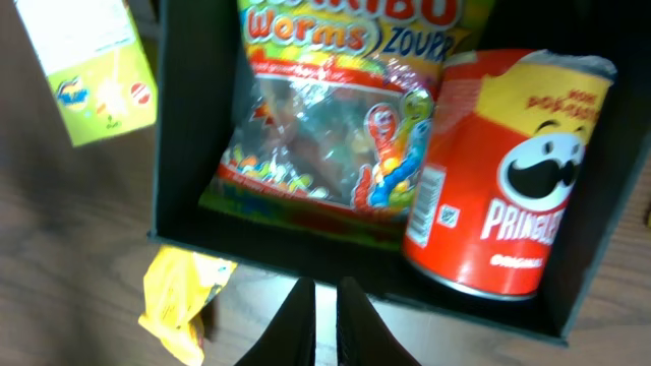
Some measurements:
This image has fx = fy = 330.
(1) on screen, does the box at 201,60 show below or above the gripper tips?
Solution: Above
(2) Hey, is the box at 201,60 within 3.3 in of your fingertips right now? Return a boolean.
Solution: False
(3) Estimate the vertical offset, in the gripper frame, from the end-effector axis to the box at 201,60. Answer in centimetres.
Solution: Up 5.8 cm
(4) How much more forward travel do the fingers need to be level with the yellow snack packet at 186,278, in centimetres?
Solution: 10.9 cm
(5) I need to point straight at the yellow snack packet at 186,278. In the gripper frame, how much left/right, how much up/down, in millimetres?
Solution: Left 96 mm, down 86 mm
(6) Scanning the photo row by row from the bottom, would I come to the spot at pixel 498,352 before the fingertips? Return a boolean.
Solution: True
